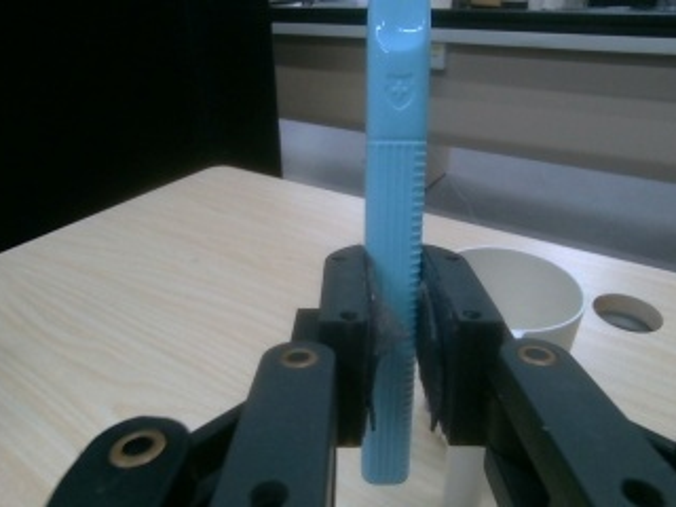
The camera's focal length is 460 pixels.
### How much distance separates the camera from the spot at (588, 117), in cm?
approx. 127.3 centimetres

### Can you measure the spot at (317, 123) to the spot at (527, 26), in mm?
approx. 855 millimetres

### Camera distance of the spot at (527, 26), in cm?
approx. 99.4 centimetres

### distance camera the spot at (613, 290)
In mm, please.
approx. 384 millimetres

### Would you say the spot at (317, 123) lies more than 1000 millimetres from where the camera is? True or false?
true

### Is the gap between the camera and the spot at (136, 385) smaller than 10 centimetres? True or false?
false

